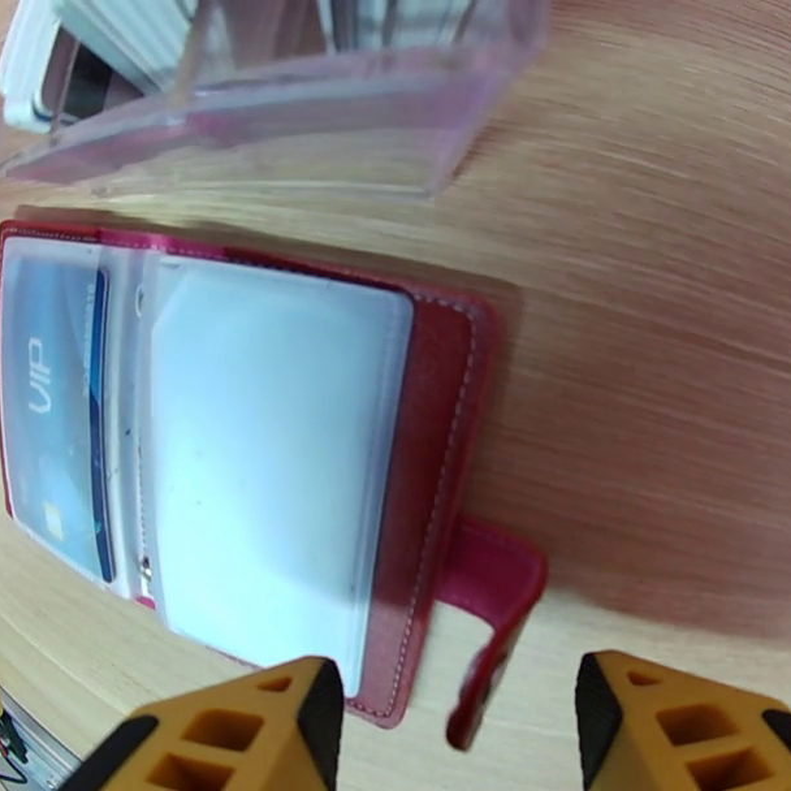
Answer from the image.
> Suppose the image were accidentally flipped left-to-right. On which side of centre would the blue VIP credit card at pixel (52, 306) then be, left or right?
right
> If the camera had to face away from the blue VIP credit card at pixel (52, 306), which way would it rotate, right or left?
right
